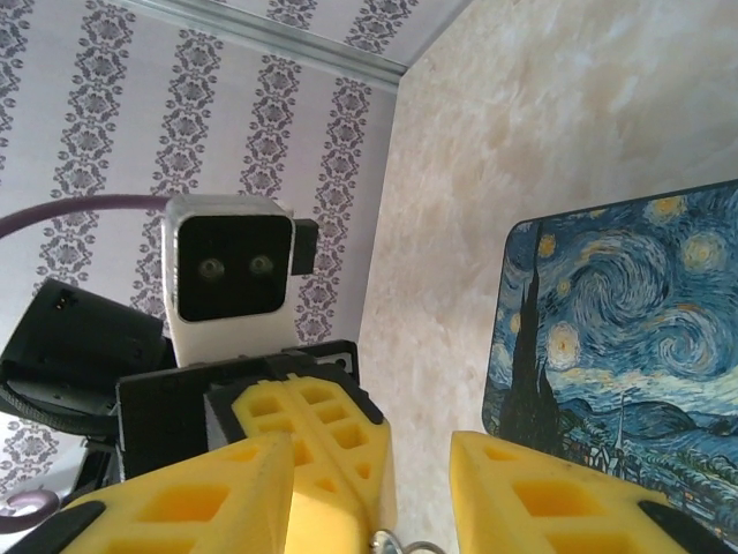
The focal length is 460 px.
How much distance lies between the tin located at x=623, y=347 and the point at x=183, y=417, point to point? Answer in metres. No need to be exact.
0.18 m
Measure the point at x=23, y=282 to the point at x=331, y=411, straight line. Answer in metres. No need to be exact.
0.73 m
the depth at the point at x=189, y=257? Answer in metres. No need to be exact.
0.15 m
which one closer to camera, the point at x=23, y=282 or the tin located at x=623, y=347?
the tin located at x=623, y=347
